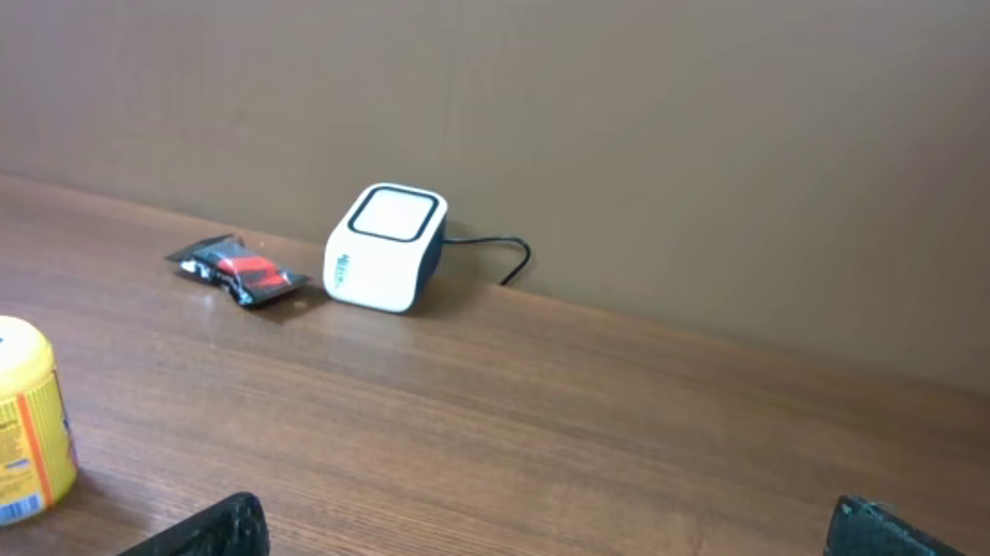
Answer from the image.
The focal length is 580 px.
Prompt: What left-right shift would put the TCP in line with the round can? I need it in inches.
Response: 9.9 inches left.

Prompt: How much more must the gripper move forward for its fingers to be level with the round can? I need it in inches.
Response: 5.8 inches.

